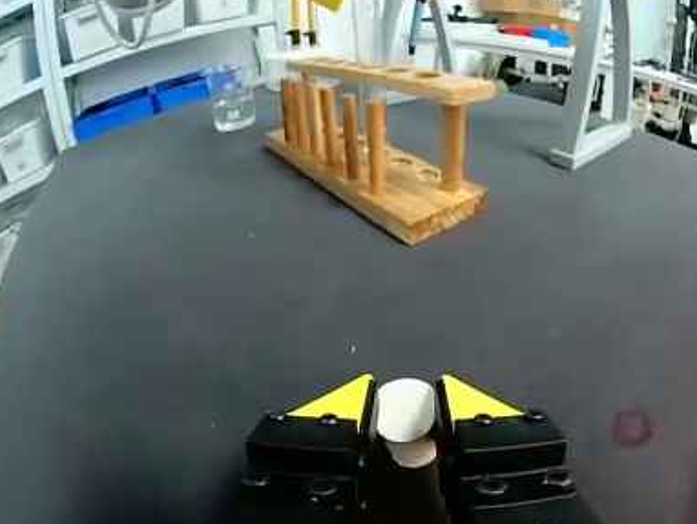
Prompt: what depth is the small cream stopper @ column 405, row 419 at
[cm] Just the number.
Response: 10.0

Prompt: How far into the scene is the spot at pixel column 555, row 417, counting from the camera? [cm] Just the number.
Response: 11.8

Prompt: Would the spot at pixel column 322, row 39 be more than 130cm from the camera in this shot?
Response: yep

Prompt: For this photo, is the spot at pixel column 134, row 282 or the spot at pixel column 278, row 72 closer to the camera?
Response: spot at pixel column 134, row 282

Prompt: The spot at pixel column 672, row 492: more than 19cm from the lens or not?
Response: nope

Prompt: Which has the lower depth value, the spot at pixel column 661, row 490 or the spot at pixel column 466, row 322?
Response: spot at pixel column 661, row 490

Prompt: The spot at pixel column 672, row 492 to the small cream stopper @ column 405, row 419, how far? [cm] Just the number.
Response: 10.0

Prompt: What is the true 3D distance from the spot at pixel column 466, row 322 to the spot at pixel column 661, row 490? [cm] Just the number.
Response: 11.2

